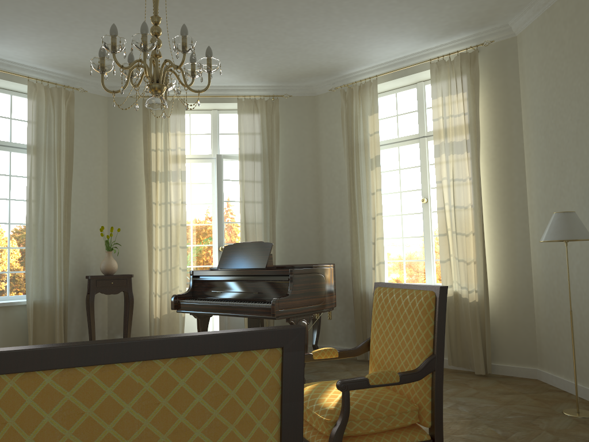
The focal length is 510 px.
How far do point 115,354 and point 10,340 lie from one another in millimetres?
5656

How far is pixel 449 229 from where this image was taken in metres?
5.61

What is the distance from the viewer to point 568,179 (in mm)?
4485

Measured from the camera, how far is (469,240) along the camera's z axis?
534cm

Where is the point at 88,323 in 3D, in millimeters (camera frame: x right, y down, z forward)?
(-2530, 1263, 6275)

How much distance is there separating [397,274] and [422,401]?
4.08 meters

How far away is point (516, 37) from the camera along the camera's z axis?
209 inches

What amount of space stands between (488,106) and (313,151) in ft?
7.83

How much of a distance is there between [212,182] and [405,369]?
5.05 meters

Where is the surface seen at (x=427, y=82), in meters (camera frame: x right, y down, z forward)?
(1.64, -1.70, 6.27)

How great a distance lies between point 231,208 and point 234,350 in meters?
5.95

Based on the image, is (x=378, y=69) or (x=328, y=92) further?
(x=328, y=92)

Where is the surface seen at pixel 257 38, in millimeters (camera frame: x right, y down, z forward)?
(-395, -1943, 5426)

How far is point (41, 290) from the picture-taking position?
5900mm

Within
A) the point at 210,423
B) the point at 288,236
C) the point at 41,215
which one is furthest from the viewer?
the point at 288,236

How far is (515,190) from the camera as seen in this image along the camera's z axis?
5.25 m

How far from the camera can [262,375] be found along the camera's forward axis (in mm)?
1085

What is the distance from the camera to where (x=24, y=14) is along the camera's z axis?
4771 mm

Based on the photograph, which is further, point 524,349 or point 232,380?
point 524,349

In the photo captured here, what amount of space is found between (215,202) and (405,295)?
15.8 ft

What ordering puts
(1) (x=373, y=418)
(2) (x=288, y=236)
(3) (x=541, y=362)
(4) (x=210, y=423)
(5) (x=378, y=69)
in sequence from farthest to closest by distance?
1. (2) (x=288, y=236)
2. (5) (x=378, y=69)
3. (3) (x=541, y=362)
4. (1) (x=373, y=418)
5. (4) (x=210, y=423)

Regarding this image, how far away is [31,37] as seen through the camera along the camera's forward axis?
17.3 feet

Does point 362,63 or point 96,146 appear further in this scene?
point 96,146
